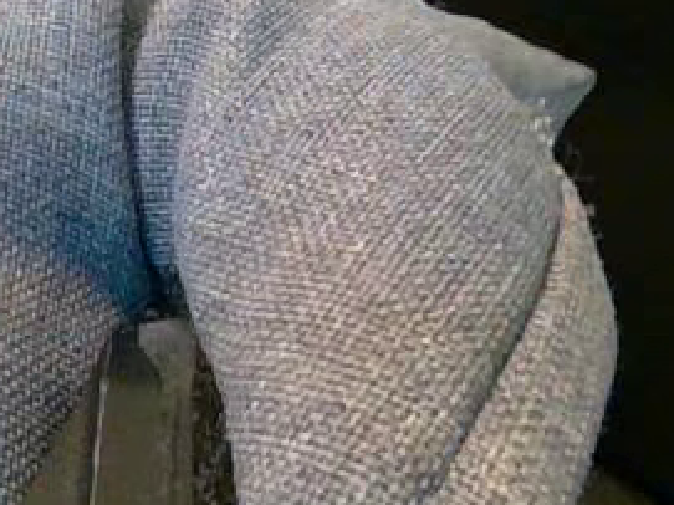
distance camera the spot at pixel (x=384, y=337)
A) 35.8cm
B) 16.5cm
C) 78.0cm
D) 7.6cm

D

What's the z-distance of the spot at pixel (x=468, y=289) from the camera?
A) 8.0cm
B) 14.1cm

A

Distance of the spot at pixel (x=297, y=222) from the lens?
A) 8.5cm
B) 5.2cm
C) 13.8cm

A

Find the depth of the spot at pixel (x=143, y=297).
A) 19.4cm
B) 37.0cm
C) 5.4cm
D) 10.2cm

D

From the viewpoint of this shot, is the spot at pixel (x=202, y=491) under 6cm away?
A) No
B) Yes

A

